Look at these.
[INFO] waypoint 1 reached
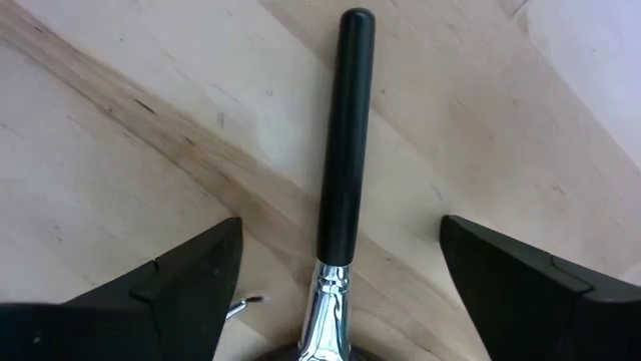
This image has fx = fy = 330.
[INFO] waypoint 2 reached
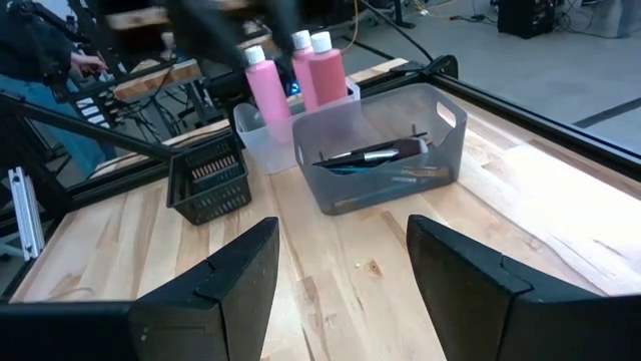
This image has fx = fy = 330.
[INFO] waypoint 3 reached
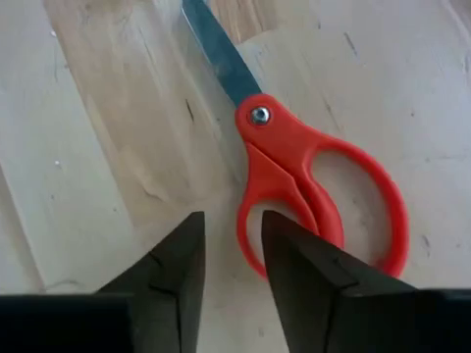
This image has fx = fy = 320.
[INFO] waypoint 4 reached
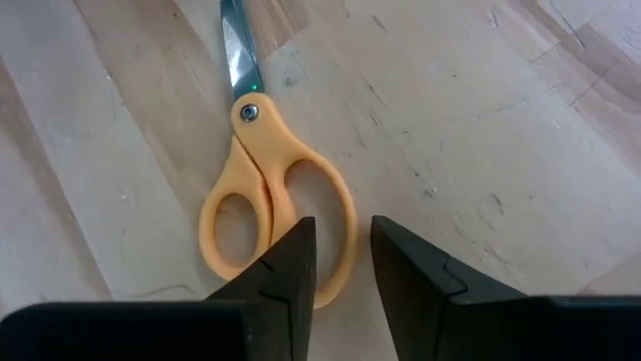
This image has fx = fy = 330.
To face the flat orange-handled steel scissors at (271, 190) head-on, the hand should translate 2.8 centimetres left and 1.0 centimetres up.
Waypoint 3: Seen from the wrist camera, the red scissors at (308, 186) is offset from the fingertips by 2.4 centimetres right.
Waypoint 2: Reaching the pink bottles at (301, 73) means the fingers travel 4.1 centimetres left, 3.4 centimetres up and 43.6 centimetres forward.
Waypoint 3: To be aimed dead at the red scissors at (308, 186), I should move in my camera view up.
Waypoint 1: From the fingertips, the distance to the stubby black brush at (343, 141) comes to 3.2 centimetres.
